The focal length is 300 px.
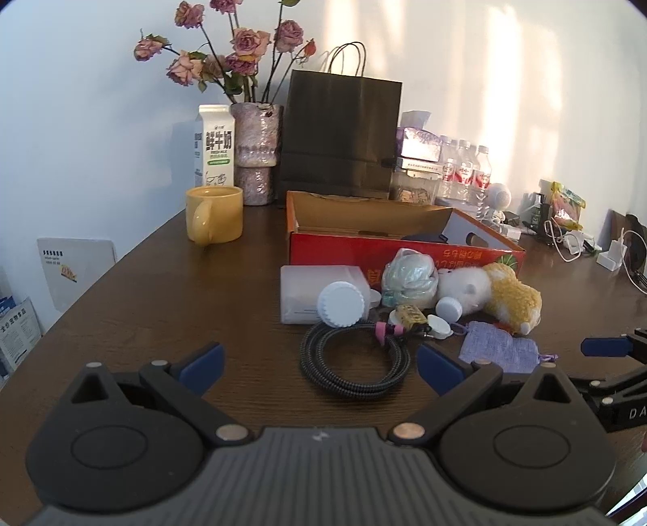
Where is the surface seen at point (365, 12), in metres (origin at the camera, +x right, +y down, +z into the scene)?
(0.117, -0.673, 0.570)

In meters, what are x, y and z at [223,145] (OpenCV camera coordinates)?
(-0.205, -0.260, 0.573)

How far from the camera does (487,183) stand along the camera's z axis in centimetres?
73.3

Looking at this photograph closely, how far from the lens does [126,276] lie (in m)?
0.335

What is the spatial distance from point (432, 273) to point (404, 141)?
1.347 ft

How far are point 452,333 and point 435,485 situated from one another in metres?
0.271

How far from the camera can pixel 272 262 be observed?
1.356 feet

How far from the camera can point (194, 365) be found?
102mm

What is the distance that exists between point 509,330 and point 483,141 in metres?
0.676

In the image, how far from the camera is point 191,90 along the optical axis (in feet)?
2.114

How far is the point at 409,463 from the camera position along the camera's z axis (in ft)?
0.159

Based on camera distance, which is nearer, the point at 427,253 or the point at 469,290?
the point at 469,290

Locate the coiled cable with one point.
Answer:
(355, 360)

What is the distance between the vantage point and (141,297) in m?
0.298

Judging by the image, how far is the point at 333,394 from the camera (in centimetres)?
21.5

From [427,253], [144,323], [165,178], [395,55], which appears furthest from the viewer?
[165,178]

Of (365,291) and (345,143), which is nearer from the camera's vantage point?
(365,291)

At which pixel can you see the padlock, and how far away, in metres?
(411,314), 0.281 metres

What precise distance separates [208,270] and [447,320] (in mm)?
297
